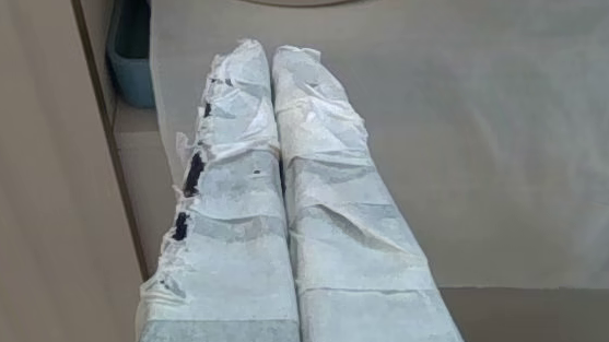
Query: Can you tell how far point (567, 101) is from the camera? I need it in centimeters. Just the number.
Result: 43.0
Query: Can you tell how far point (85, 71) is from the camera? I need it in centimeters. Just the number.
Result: 35.9
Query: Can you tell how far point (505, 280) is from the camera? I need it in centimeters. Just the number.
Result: 52.4
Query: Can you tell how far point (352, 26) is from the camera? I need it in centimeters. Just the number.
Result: 41.1
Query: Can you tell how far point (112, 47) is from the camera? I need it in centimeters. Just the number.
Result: 39.8
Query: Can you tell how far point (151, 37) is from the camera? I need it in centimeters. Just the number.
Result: 40.3
